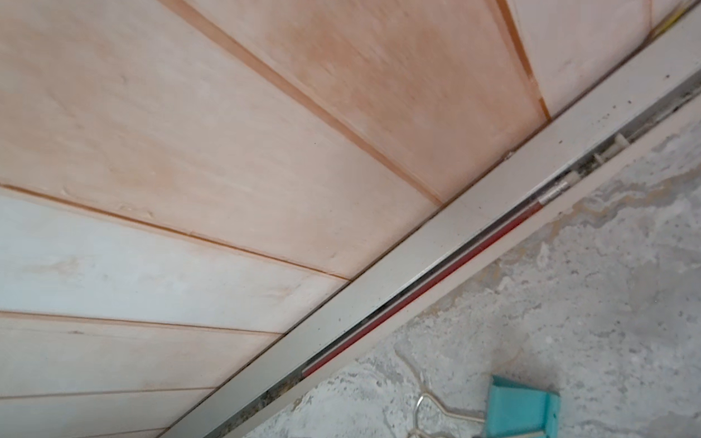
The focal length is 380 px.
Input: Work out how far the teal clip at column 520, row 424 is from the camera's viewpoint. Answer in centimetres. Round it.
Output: 13 centimetres or so.
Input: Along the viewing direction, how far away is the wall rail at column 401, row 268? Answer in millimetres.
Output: I'd say 198 millimetres.
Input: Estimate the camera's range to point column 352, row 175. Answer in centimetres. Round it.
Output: It's 16 centimetres away.
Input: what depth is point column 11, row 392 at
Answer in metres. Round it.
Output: Somewhere near 0.20 metres.
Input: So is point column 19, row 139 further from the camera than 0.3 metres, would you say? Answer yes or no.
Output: no
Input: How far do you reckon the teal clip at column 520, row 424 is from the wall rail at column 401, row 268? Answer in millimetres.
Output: Best guess: 91 millimetres.
